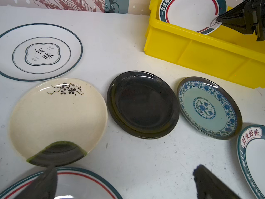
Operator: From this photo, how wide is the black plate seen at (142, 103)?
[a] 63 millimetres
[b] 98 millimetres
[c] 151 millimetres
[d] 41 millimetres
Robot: [c] 151 millimetres
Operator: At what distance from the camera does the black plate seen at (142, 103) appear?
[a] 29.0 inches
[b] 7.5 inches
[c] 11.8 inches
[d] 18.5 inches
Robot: [c] 11.8 inches
